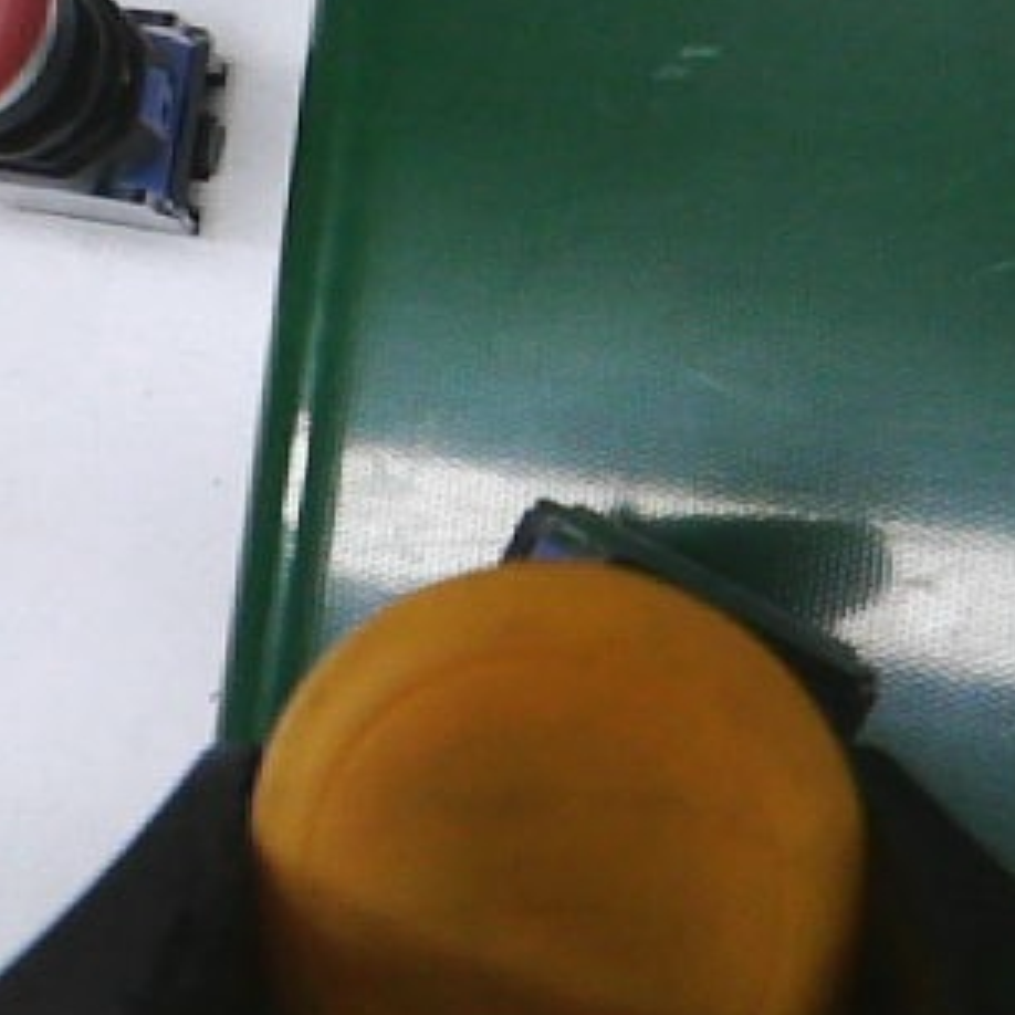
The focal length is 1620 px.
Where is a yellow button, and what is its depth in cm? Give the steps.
Position in the image: (558, 817)
Opposite edges: (263, 885), (860, 885)
Apparent size = 860 − 263 = 597 px
Actual size ≈ 3.8 cm
Distance from the camera = focal length × actual size / apparent size = 1620 × 3.8 / 597 = 10.3 cm
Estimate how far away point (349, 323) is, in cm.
19.4
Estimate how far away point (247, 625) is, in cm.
19.4
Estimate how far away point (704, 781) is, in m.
0.102
